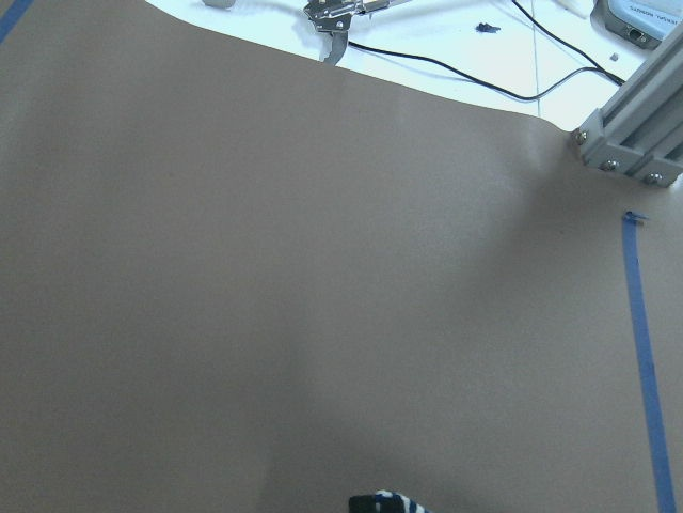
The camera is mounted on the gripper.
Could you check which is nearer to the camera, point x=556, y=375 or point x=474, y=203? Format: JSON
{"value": "point x=556, y=375"}
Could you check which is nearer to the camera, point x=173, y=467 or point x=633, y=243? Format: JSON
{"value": "point x=173, y=467"}
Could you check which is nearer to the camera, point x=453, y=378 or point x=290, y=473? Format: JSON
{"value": "point x=290, y=473"}
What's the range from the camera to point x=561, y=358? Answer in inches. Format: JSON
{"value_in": 10.5}
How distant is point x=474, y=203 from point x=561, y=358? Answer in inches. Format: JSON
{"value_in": 4.0}
